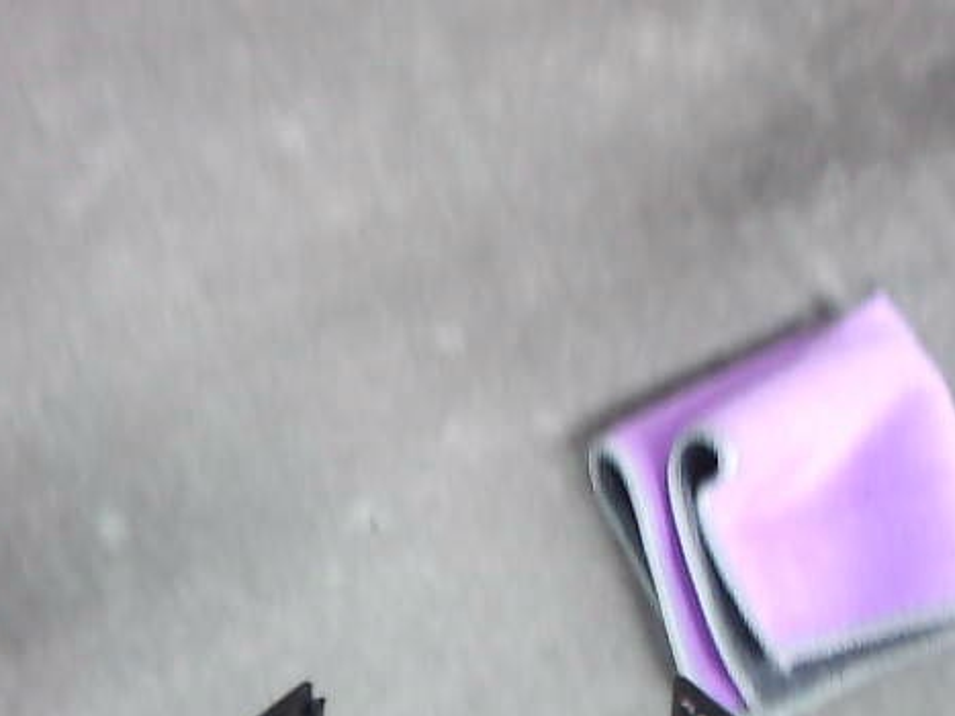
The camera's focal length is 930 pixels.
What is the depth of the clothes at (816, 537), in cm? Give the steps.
Physical size ≈ 12.2 cm
Edge pixels: (734, 362), (877, 666)
Size in pixels = √((877 − 734)² + (666 − 362)²) = 336 px
Depth = focal length × physical size ÷ size in pixels = 930 × 12.2 ÷ 336 = 33.8 cm
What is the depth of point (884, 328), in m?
0.355
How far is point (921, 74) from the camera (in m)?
0.403
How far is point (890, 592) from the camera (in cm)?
34.0
